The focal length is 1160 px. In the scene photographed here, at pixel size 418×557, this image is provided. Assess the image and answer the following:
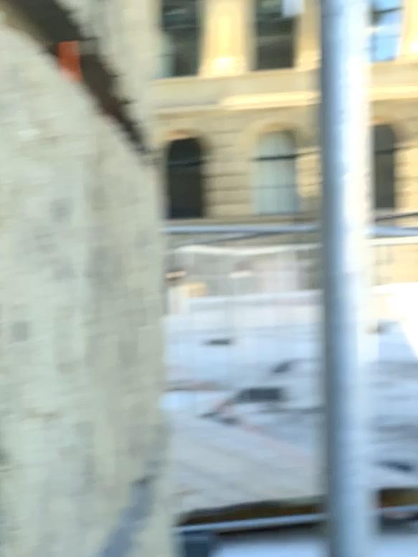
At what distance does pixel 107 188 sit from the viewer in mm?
1344

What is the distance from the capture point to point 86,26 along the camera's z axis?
1.24 meters

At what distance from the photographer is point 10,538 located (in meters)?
0.72

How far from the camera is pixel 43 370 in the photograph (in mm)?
848

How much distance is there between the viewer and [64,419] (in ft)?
3.08
